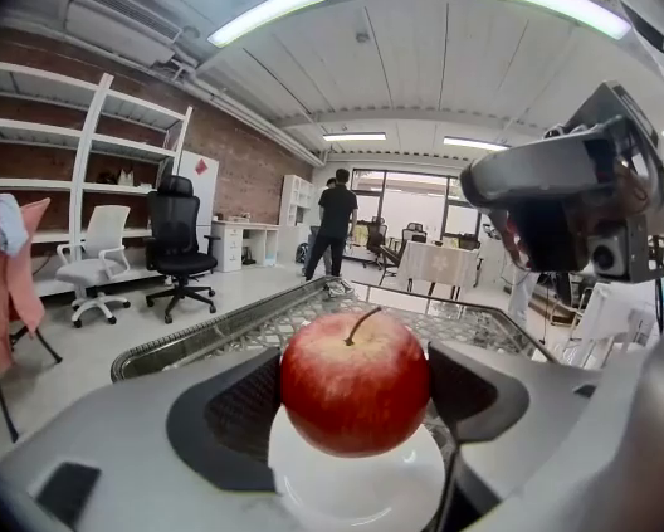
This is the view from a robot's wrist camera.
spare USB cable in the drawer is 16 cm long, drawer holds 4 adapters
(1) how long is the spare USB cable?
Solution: 16 cm
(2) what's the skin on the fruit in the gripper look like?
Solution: It's mostly red with fine streaks and a paler yellowish patch around the stem.
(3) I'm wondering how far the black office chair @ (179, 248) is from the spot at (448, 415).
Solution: 198 cm
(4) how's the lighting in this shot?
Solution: The room is brightly and fairly evenly lit, with long ceiling lights overhead.
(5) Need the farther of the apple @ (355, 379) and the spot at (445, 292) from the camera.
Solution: The spot at (445, 292)
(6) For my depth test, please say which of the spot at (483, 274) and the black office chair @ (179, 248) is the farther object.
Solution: The spot at (483, 274)
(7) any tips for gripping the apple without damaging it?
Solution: Close the padded fingers gently around its sides with just enough force to stop it slipping, so it doesn't bruise.
